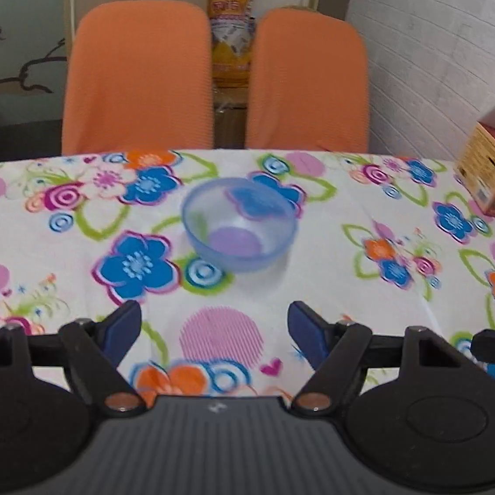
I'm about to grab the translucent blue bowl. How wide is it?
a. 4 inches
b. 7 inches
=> a
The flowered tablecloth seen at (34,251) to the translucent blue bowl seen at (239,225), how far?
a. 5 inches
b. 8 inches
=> b
